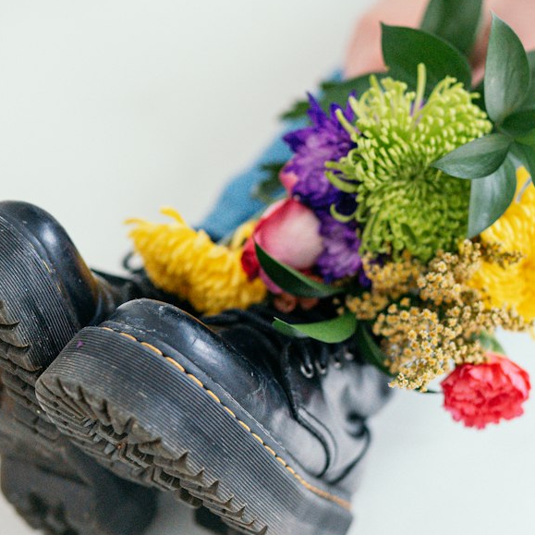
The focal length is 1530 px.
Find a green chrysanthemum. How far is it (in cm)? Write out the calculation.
Pixel: (407, 165)
Edges: (398, 251), (421, 66)
Span in the image = √((421 - 398)² + (251 - 66)²) = 186 px
True span ≈ 12.8 cm
Distance from the camera = focal length · true span / span in the image = 1530 · 12.8 / 186 = 105.3 cm
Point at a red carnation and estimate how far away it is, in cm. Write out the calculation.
Pixel: (486, 391)
Edges: (443, 401), (528, 381)
Span in the image = √((528 - 443)² + (401 - 381)²) = 87 px
True span ≈ 6.0 cm
Distance from the camera = focal length · true span / span in the image = 1530 · 6.0 / 87 = 105.5 cm
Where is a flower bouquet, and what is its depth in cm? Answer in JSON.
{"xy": [415, 211], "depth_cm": 105.8}
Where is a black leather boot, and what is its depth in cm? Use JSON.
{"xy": [1, 354], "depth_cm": 101.6}
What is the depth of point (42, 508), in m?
1.170
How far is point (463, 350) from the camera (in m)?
1.055
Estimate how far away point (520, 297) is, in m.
1.078
